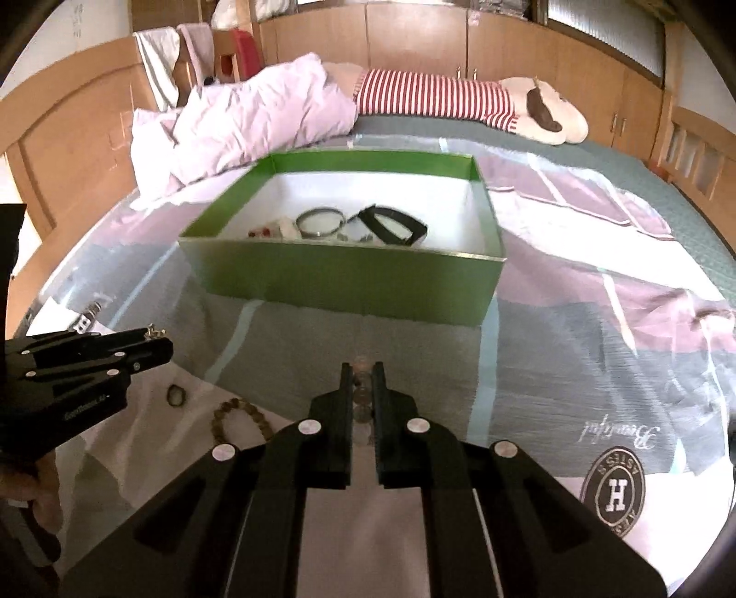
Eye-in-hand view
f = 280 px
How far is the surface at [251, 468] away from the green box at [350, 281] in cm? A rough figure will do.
16 cm

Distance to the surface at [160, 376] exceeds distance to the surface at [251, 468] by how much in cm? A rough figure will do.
14 cm

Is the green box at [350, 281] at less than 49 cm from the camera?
Yep

